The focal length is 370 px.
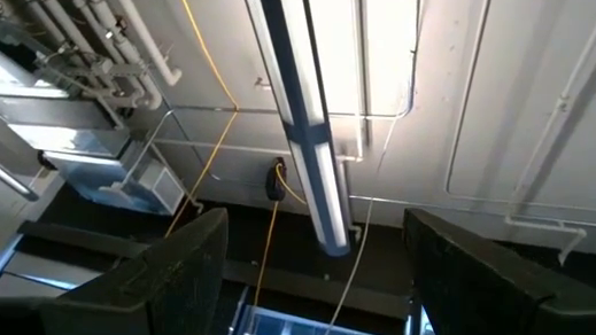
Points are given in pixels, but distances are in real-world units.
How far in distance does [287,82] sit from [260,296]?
104.06 inches

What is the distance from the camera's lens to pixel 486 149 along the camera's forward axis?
96.69 inches

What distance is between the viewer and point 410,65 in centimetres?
209.8

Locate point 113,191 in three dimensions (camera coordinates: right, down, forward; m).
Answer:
(-1.778, 0.225, 3.476)

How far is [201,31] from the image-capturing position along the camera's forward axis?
224.3 cm

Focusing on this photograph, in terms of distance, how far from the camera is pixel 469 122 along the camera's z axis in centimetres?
231.3

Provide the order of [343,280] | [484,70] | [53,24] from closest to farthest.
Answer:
[484,70] → [53,24] → [343,280]

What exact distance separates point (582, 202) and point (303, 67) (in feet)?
7.688

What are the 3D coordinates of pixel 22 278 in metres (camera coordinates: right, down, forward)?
(-2.880, 1.158, 3.729)

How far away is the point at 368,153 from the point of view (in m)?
2.820

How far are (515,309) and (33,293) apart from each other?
465.8 cm

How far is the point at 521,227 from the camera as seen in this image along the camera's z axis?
2989mm

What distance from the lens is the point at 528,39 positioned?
1.803 meters

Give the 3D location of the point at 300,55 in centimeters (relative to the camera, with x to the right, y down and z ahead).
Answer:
(0.6, -38.8, 127.8)

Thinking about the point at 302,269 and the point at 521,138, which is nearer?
the point at 521,138

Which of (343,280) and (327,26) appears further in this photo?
(343,280)

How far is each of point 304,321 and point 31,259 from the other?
297.5cm

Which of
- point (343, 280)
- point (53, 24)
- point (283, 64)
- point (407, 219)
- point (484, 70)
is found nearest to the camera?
point (407, 219)

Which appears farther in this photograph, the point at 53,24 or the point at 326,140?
the point at 53,24

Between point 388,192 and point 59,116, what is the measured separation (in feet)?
8.582

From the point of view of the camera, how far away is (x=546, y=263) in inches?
118.13

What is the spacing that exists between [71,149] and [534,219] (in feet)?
12.155

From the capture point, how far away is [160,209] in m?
3.625
